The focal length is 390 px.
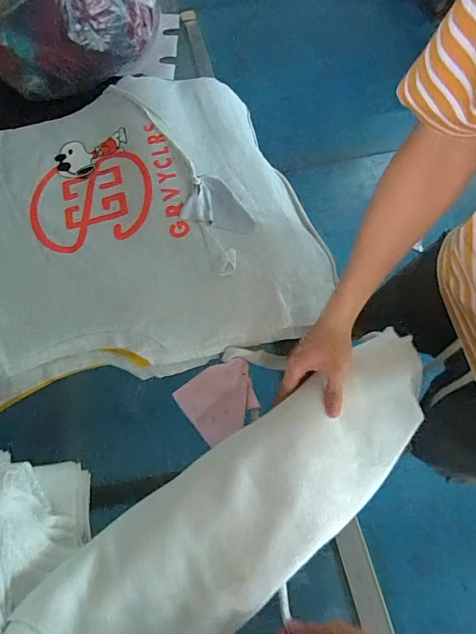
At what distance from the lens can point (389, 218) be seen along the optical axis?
48.8 cm

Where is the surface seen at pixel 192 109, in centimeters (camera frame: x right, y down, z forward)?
(-9.4, -43.2, 76.7)

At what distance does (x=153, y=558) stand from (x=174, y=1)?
1.330 meters

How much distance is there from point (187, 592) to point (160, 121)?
29.48 inches

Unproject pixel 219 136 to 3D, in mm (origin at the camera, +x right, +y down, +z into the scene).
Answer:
(-39, -367, 756)

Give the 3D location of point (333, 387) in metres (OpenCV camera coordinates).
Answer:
(0.123, 0.090, 0.543)

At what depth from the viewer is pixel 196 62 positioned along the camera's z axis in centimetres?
121.2

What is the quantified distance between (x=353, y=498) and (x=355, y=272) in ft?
0.944

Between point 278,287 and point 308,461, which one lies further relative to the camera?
point 278,287

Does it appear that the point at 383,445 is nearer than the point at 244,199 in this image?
Yes

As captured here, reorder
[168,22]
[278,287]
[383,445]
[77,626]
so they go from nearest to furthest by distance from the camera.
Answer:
[77,626], [383,445], [278,287], [168,22]

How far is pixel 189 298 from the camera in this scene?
609 mm

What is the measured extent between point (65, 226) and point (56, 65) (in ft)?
1.467

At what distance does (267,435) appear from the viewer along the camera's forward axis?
539 millimetres

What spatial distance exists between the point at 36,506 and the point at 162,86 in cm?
80.6

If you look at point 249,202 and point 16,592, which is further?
point 249,202

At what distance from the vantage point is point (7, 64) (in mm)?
810

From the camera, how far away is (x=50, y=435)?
1.933ft

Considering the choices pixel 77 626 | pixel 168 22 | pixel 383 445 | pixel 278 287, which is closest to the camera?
pixel 77 626

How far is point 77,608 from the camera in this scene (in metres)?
0.435

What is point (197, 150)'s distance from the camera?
27.84 inches

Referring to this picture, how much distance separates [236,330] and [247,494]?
0.224 m

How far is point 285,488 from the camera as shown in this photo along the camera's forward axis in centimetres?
51.0
